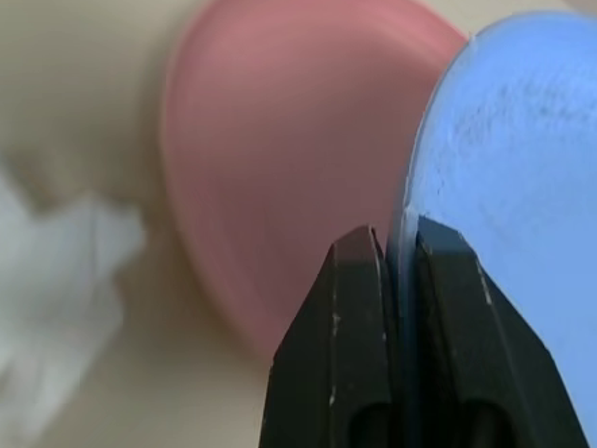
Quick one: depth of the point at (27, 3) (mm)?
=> 181 millimetres
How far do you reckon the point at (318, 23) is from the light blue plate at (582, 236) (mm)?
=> 137 millimetres
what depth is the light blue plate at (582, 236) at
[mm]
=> 148 millimetres
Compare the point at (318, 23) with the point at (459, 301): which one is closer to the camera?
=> the point at (459, 301)
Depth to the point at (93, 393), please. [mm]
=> 138 millimetres
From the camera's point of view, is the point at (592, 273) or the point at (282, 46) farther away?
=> the point at (282, 46)
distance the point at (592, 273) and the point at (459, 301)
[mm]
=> 97 millimetres
